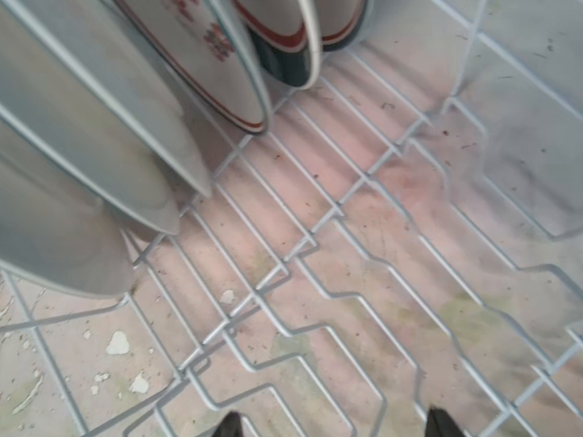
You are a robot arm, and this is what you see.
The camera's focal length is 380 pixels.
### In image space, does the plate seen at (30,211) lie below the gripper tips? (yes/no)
No

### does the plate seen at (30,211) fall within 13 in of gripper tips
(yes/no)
Yes

